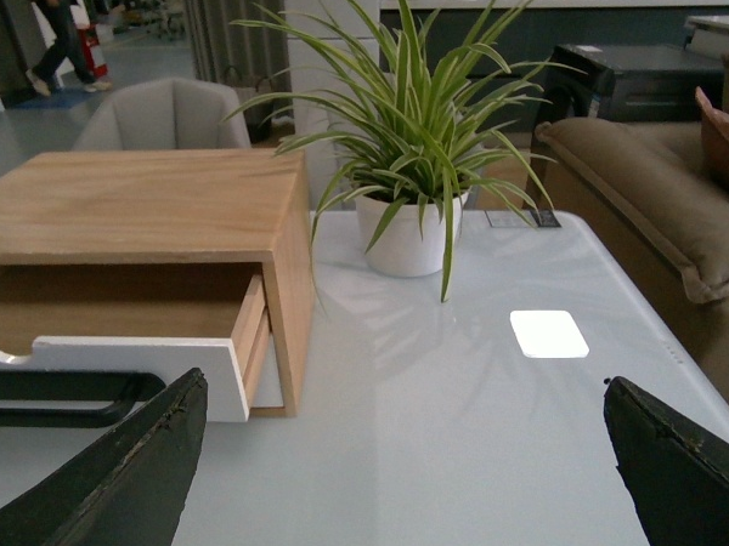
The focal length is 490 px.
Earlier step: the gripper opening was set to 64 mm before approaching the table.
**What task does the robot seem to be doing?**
Possibly opening or closing a drawer

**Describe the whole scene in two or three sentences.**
A pale table holds a wooden box with an open, white-fronted drawer, a leafy plant in a white pot and a flat white square. Two dark gripper fingers reach in from the bottom corners. Behind and beside the table are a grey chair, a brown sofa and, in the far background, a person's legs.

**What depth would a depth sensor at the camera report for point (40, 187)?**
It's about 53.2 centimetres away.

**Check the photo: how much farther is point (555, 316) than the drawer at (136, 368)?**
Point (555, 316) sits 34.5 centimetres further back.

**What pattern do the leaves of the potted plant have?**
Green and pale lengthwise stripes

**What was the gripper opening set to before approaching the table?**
The gripper opening was set to 64 mm.

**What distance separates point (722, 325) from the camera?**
Close to 96.5 centimetres.

